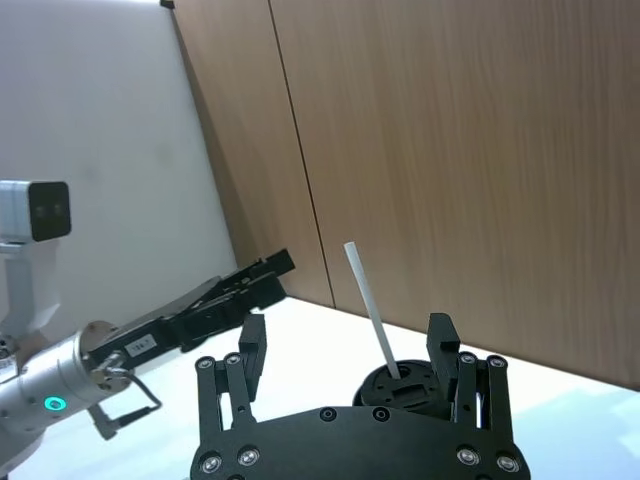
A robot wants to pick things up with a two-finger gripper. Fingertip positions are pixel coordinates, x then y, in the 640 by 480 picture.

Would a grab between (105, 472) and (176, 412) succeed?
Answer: Yes

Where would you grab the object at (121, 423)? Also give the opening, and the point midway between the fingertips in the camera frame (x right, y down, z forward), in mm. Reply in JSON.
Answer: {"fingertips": [[131, 435], [161, 444]], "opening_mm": 39, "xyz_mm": [-147, 167, 324]}

